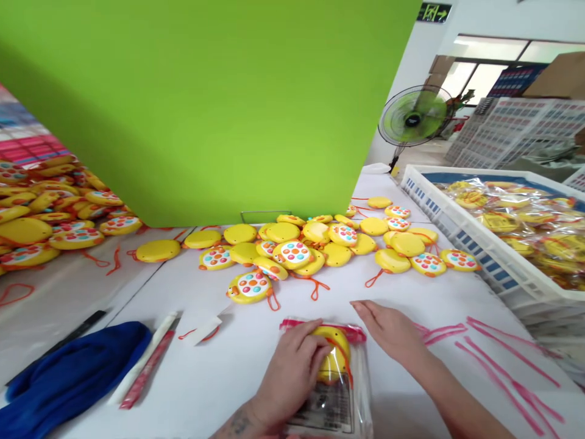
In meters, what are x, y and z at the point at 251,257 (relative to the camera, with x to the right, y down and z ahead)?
(-0.094, 0.120, 0.469)

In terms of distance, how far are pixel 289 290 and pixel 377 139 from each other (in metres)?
2.699

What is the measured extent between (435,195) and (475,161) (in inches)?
119.49

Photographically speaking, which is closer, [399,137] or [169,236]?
[169,236]

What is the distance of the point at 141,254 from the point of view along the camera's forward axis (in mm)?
495

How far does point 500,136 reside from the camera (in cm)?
212.4

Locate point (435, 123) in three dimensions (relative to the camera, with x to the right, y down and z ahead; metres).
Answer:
(1.037, -0.926, 1.290)

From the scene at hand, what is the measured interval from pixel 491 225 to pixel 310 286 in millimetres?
551

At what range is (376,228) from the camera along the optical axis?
22.78 inches

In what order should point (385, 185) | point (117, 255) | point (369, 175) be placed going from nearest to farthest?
point (117, 255) < point (385, 185) < point (369, 175)

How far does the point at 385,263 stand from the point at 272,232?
30.7cm

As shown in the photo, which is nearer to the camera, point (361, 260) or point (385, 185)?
point (361, 260)

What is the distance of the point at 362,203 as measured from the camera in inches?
29.07

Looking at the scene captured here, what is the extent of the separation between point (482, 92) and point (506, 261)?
535.3cm

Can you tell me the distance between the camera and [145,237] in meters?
0.598

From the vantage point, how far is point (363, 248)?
50.3 centimetres

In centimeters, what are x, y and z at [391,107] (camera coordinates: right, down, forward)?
(72.9, -108.9, 133.9)

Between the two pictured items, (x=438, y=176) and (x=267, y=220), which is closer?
(x=267, y=220)

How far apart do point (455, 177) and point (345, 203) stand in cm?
81.0

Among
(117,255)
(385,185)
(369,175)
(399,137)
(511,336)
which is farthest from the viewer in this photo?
(399,137)

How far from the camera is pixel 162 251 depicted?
0.505 metres

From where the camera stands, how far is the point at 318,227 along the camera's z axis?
52.8 cm

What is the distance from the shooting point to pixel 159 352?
34.0 cm
